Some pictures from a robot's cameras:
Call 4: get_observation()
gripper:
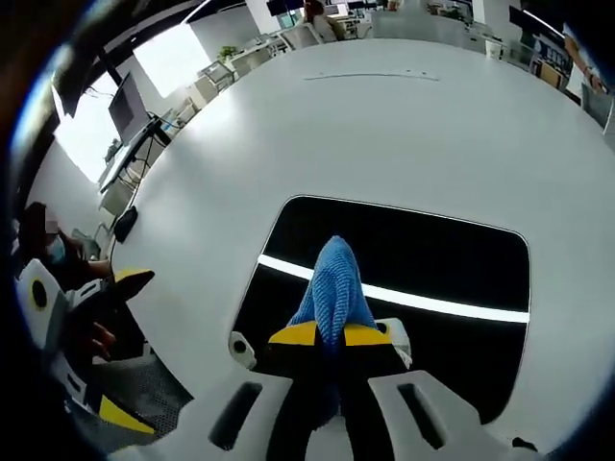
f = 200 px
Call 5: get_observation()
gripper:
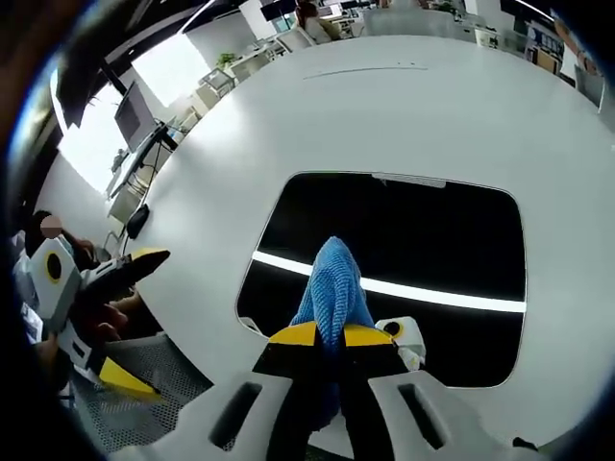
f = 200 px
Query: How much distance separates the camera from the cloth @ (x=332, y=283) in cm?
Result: Approximately 10.0 cm.
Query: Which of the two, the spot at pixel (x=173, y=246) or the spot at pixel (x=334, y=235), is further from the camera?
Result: The spot at pixel (x=173, y=246).
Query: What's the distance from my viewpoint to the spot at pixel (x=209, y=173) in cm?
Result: Approximately 30.6 cm.
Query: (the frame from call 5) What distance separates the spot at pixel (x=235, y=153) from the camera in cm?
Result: Approximately 30.2 cm.
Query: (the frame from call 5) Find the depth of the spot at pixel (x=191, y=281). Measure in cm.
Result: Approximately 20.1 cm.
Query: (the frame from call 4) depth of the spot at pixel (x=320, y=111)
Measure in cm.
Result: Approximately 27.4 cm.
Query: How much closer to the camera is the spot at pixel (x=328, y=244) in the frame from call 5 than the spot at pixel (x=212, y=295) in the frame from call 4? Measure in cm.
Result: 5.2 cm.
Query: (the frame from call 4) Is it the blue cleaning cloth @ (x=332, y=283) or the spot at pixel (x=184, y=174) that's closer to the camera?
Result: The blue cleaning cloth @ (x=332, y=283).
